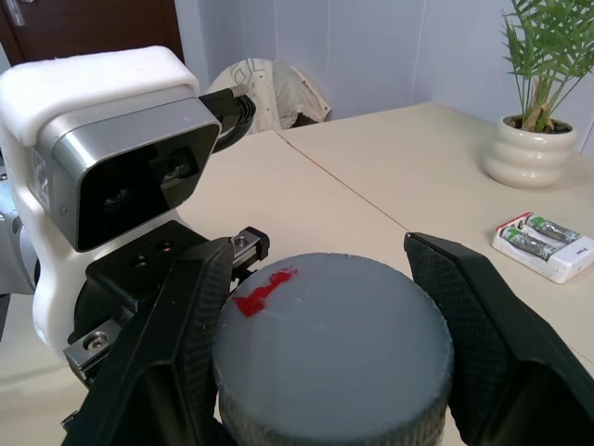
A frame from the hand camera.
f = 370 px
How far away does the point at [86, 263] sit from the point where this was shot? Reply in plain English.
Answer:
Its depth is about 0.121 m.
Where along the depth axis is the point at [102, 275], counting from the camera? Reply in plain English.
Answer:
It's 0.114 m away.
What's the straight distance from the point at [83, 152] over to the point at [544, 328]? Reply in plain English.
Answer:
Roughly 0.095 m.
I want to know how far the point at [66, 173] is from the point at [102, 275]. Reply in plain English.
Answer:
Around 0.044 m, point to point.
